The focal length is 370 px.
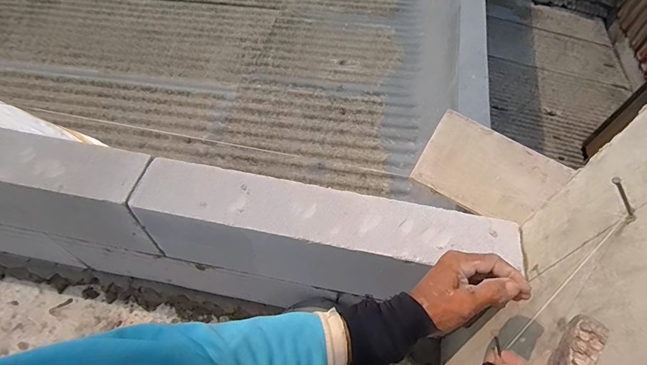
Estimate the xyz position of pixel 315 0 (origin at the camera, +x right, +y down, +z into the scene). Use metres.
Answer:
(-0.055, -1.199, 2.426)

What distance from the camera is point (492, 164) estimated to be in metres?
1.138

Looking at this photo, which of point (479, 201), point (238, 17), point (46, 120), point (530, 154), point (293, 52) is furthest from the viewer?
point (238, 17)

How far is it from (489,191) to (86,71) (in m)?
2.063

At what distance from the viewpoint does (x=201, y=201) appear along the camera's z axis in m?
0.563

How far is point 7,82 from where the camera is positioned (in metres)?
1.865

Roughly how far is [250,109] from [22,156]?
48.58 inches

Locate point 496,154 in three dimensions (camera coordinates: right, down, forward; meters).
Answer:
(0.549, -0.089, 1.162)

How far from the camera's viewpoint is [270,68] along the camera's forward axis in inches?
78.56

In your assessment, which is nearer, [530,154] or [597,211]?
[597,211]

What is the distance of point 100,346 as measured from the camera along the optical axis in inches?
11.67

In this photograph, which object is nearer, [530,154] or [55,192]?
[55,192]

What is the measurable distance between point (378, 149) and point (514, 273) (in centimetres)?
126.3

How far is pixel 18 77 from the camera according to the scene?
1880 mm

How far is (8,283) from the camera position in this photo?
2.913ft

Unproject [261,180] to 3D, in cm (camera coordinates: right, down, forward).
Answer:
(-10.1, -0.3, 59.4)

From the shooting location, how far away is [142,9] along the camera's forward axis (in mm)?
2382

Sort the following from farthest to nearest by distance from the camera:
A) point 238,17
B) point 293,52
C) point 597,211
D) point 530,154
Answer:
point 238,17
point 293,52
point 530,154
point 597,211

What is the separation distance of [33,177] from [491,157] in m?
1.140

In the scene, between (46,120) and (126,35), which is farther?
(126,35)

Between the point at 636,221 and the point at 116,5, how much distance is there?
2877 millimetres

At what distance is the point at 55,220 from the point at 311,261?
477 mm

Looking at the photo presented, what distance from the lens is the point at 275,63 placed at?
202.2 cm
